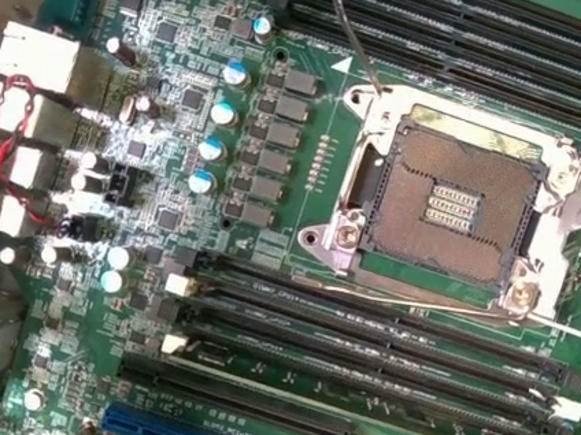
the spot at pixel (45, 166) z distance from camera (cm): 20.6
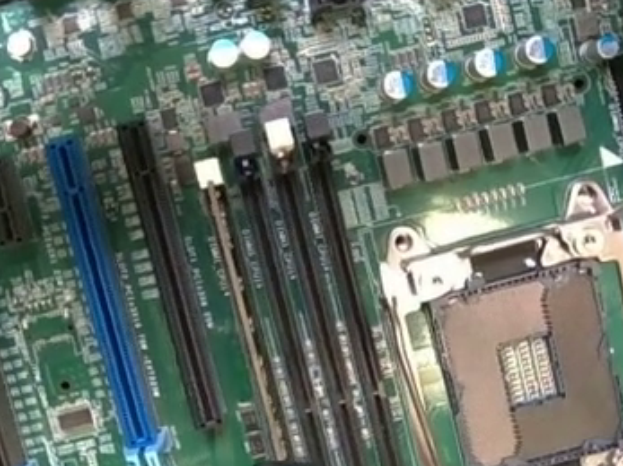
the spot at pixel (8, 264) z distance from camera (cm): 20.0
